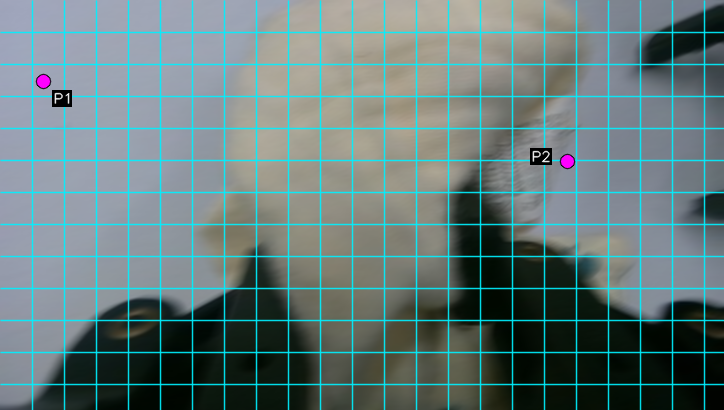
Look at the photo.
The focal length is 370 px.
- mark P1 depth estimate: 8.1 inches
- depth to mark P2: 7.9 inches
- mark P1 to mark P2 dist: 11.5 inches
